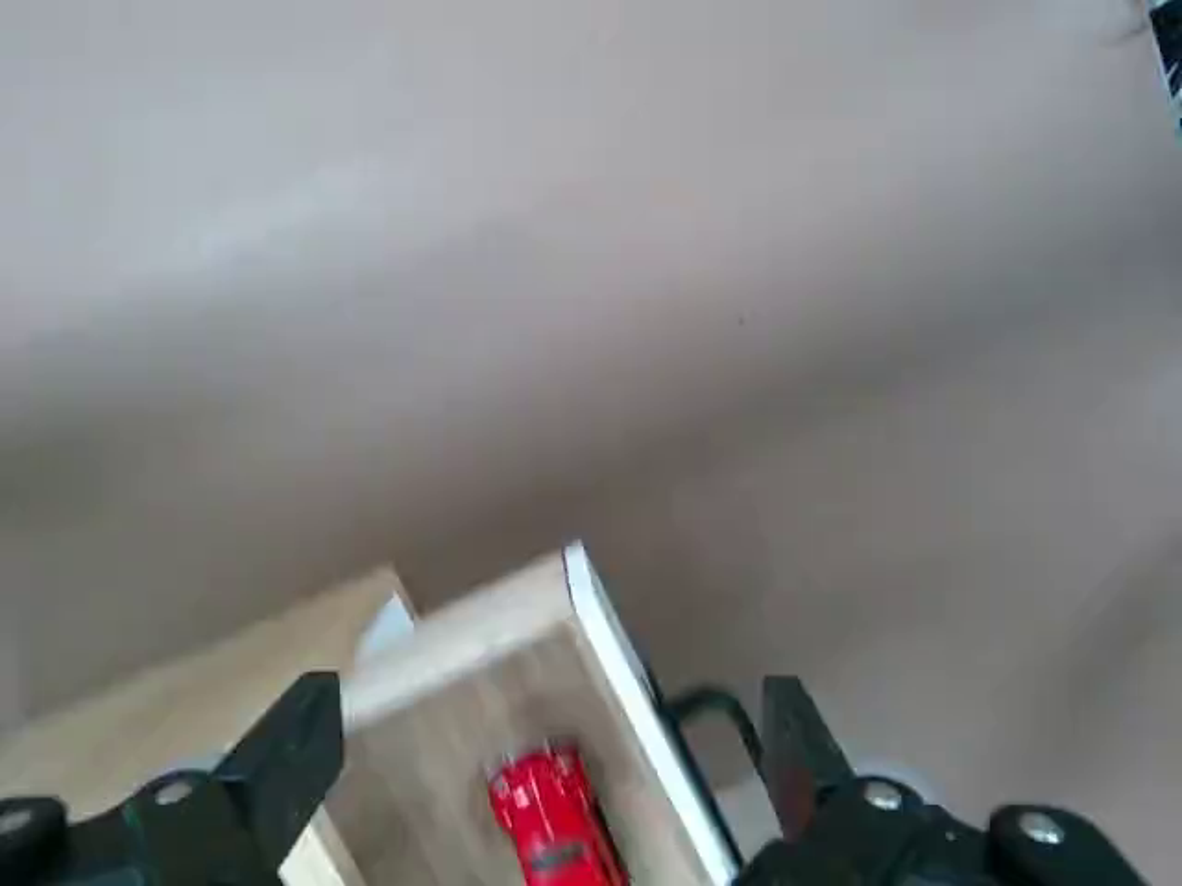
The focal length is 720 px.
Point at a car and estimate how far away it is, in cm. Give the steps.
Location: (549, 833)
Edges: (513, 843), (601, 808)
Span in the image = sqrt((601 - 513)^2 + (843 - 808)^2) = 95 px
True span ≈ 4.2 cm
Depth = focal length * true span / span in the image = 720 * 4.2 / 95 = 31.8 cm
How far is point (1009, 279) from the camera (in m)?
0.45
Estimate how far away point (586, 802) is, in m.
0.33
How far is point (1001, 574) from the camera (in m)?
0.47
